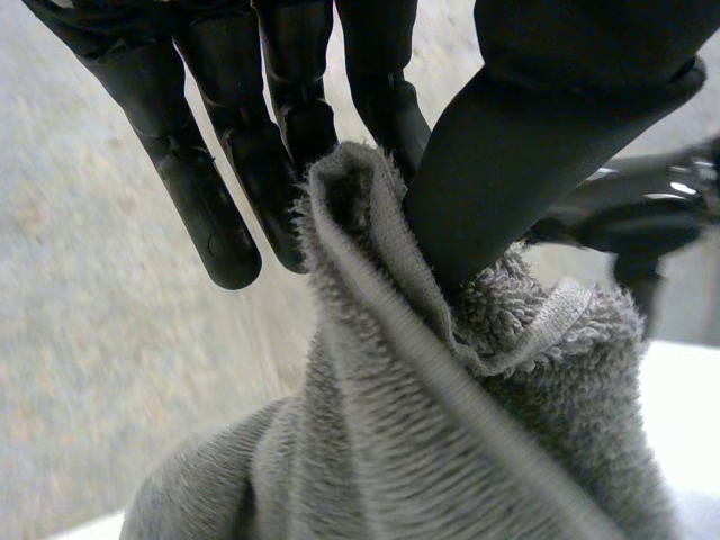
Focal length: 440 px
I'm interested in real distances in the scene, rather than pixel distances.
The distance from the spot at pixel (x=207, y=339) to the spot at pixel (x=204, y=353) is 21 millimeters.
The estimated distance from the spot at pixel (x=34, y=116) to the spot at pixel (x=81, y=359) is 320 millimeters.
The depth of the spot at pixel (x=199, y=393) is 630 millimeters.
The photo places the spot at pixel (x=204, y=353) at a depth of 633 millimeters.
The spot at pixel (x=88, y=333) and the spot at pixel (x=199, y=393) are 167 millimeters apart.
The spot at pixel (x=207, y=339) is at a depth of 635 millimeters.
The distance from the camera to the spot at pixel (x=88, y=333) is 579 millimeters.
